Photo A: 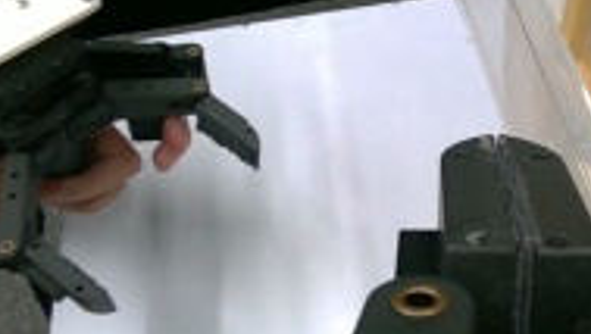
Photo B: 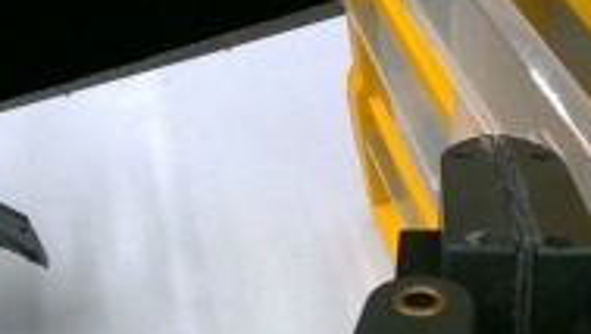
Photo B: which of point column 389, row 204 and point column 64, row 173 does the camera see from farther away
It's point column 64, row 173.
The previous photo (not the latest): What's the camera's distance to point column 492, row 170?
I'd say 101 mm.
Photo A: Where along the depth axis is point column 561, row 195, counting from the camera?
Approximately 85 mm.
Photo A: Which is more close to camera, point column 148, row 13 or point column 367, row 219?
Looks like point column 367, row 219.
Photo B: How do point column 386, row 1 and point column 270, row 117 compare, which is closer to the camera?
The nearer one is point column 386, row 1.
